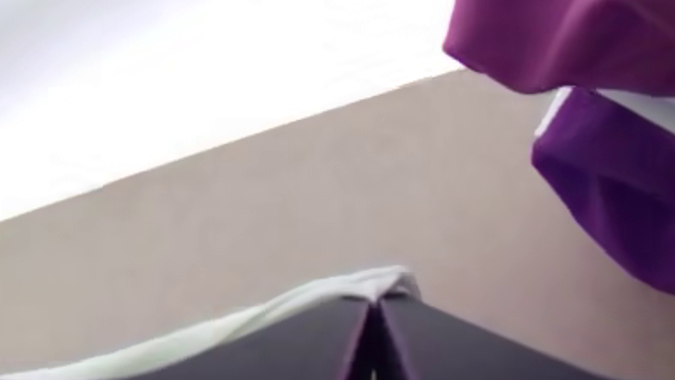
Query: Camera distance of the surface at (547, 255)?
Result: 22.5 cm
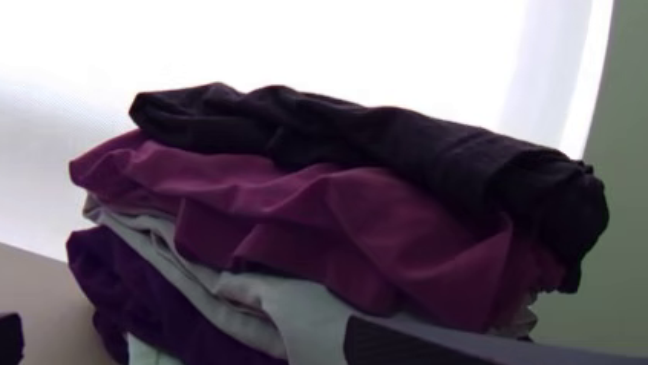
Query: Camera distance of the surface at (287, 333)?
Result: 23.1 cm
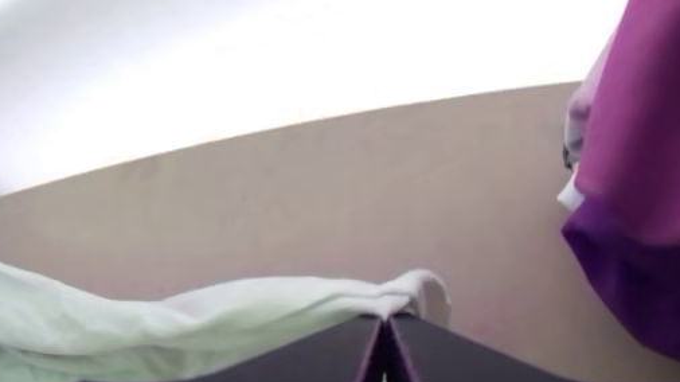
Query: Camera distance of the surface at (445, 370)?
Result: 6.1 cm
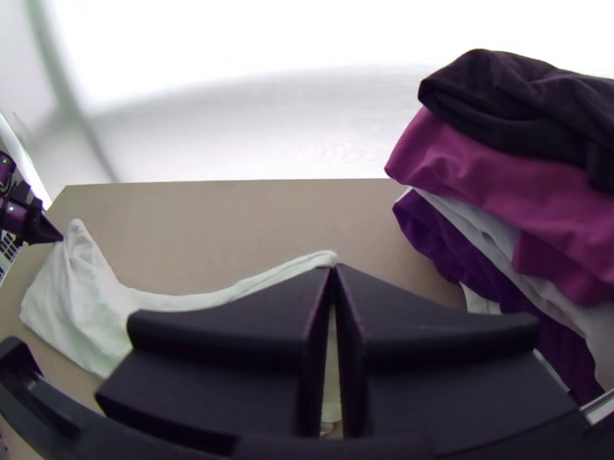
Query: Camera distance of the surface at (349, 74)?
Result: 39.0 cm
